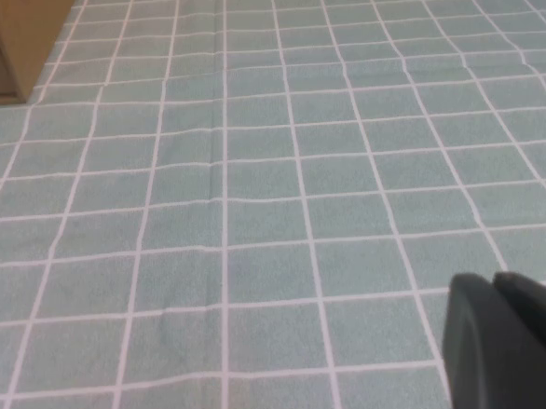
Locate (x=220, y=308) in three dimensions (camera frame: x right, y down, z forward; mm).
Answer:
(-25, 50, 270)

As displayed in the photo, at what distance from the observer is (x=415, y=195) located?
12.86 inches

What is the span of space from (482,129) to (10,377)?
1.012ft

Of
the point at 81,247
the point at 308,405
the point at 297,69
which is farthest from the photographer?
the point at 297,69

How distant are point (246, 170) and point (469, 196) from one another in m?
0.13

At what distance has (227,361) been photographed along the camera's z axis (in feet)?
0.81

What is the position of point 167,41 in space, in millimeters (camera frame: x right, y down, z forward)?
(-92, -142, 490)

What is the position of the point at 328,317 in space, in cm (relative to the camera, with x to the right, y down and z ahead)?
(2.6, 5.3, 26.4)

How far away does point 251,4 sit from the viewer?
0.54m

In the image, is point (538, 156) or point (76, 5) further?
point (76, 5)

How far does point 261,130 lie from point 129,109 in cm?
10.2

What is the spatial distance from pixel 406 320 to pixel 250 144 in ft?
0.54

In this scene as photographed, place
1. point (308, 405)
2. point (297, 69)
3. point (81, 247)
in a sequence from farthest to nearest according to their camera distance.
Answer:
point (297, 69) → point (81, 247) → point (308, 405)

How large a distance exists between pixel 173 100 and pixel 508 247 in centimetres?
25.1

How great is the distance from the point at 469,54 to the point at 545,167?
0.483 feet

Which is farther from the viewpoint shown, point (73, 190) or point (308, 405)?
point (73, 190)

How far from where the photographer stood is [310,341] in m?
0.25

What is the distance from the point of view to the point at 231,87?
0.43m

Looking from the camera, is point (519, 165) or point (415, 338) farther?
point (519, 165)

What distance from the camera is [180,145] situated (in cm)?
37.3

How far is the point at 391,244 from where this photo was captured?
29.7cm

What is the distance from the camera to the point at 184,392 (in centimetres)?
23.8

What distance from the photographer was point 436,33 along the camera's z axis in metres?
0.48
